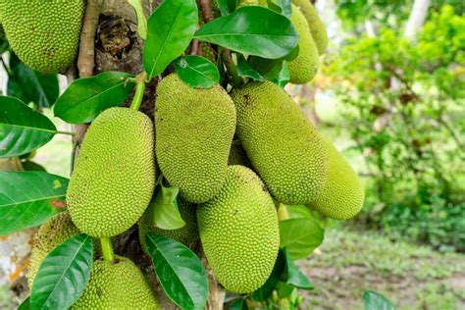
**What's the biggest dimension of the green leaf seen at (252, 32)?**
Roughly 18 cm at its longest.

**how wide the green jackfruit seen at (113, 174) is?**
14 cm wide.

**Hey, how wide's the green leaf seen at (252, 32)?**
It's about 9 cm across.

